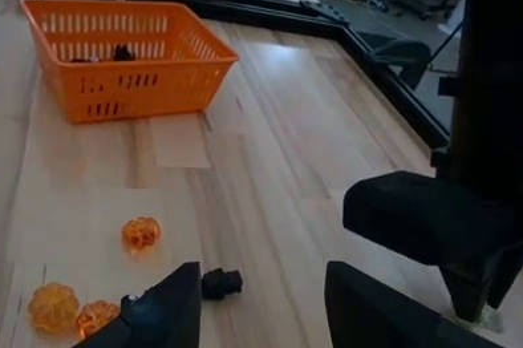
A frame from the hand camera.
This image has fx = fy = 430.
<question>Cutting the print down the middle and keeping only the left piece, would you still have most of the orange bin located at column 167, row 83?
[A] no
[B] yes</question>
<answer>[B]</answer>
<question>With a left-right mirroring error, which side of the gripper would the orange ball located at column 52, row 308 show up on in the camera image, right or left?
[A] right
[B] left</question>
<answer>[A]</answer>
